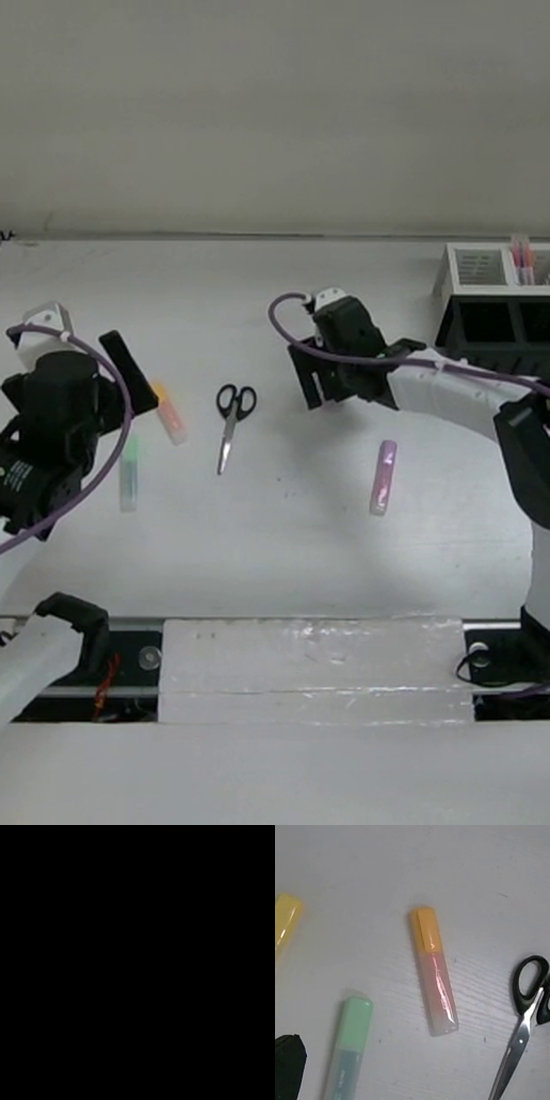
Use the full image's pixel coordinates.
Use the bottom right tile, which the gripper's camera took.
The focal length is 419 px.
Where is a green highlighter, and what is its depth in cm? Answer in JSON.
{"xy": [343, 1068], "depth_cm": 33.9}
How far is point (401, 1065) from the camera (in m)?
0.365
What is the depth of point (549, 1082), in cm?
40.2
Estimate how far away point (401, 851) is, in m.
0.398
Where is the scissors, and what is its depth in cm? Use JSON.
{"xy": [529, 1022], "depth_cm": 40.2}
